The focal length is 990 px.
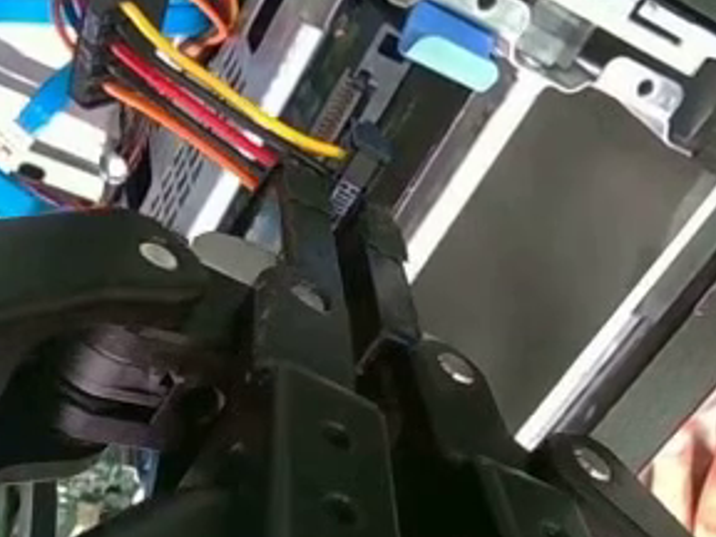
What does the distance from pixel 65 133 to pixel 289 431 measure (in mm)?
209

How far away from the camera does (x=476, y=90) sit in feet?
0.601

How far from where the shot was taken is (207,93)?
162 millimetres

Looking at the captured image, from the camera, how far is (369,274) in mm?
147

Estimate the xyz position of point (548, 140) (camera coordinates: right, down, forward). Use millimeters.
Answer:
(51, -35, 275)

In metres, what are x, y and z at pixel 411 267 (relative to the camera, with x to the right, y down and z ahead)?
(0.010, 0.000, 0.197)

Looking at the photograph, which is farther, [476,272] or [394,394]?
[476,272]

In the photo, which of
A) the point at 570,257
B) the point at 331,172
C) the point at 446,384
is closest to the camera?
the point at 446,384

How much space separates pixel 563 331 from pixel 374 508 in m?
0.157

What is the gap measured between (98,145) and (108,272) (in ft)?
0.616

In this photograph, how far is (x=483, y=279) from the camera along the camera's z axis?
282 millimetres

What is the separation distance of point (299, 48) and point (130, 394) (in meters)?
0.084

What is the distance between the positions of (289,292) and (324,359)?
1.5 centimetres

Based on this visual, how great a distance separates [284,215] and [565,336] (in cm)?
10.3

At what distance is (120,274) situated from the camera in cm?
10.7

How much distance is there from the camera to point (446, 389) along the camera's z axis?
5.09 inches

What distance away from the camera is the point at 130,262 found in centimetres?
11.1

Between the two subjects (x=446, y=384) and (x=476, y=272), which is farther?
(x=476, y=272)

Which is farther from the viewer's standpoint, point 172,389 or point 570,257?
point 570,257

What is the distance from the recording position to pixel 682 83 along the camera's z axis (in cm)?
18.2

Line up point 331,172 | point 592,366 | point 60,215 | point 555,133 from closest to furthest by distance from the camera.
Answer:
point 60,215 < point 331,172 < point 592,366 < point 555,133

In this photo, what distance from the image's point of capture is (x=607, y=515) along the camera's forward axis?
118 mm

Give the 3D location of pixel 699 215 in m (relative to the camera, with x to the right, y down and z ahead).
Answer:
(0.063, -0.010, 0.191)
